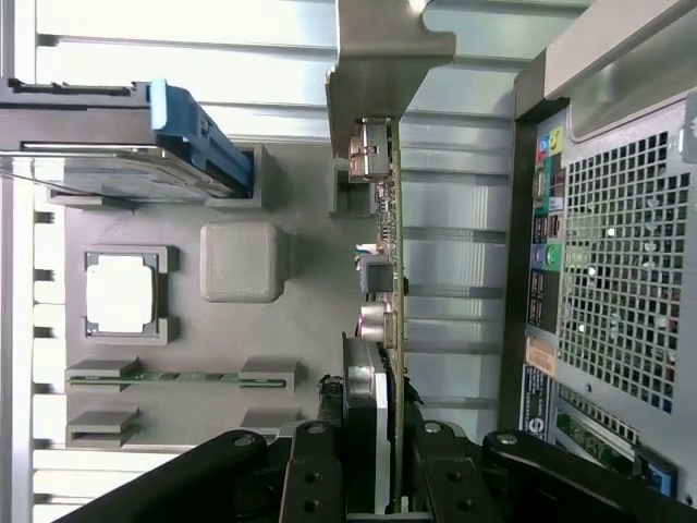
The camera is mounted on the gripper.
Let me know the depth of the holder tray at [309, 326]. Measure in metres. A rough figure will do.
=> 0.29
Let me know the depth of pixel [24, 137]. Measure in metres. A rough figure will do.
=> 0.14
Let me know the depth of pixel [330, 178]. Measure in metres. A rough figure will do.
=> 0.25
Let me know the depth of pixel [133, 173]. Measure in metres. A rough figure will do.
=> 0.18
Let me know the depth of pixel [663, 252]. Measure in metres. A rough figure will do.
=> 0.17
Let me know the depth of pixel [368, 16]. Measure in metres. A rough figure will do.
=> 0.09
